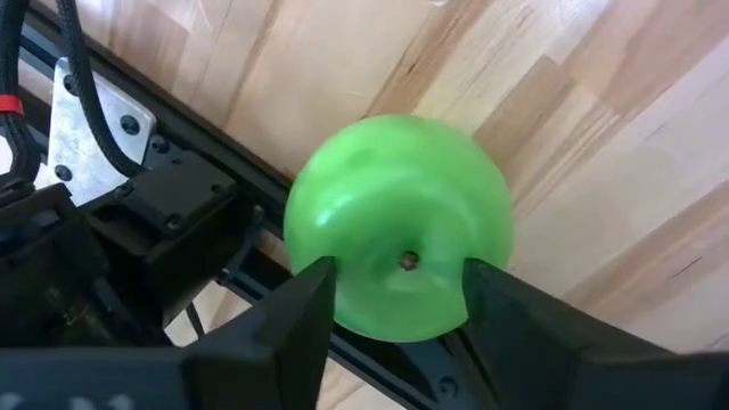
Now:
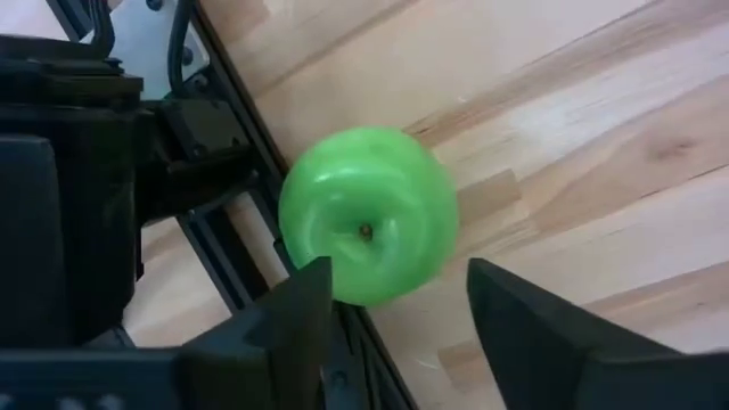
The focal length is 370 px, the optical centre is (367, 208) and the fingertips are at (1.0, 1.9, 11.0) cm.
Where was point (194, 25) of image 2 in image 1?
[121, 89]
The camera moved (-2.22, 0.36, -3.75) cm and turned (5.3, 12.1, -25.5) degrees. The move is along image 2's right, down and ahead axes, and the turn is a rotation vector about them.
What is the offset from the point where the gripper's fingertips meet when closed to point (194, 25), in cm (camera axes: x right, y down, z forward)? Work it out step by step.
In image 1: (121, 89)
Lens distortion: small
Corrected for the turn = (121, 89) rotated by (-5.3, -12.1, 25.5) degrees = (89, -14)
Disparity in x = 89 − 194 = -105 px
Pixels from centre = 89 − 367 = -278 px
Depth = (focal length × move right − pixels from centre × move ahead) ÷ disparity = (370 × (-2.22) − (-278) × (-3.75)) ÷ (-105) = (-821.4 − 1042.5) ÷ (-105) = -1863.9 ÷ (-105) = 17.8 cm
Right of the camera ≈ -8.4 cm
Down from the camera ≈ -9.0 cm
From the fingertips = (right, down, depth) − fingertips = (-8.4, -9.0, 17.8) − (1.0, 1.9, 11.0) = (-9.4, -10.9, 6.8) cm
Between the fingers? no
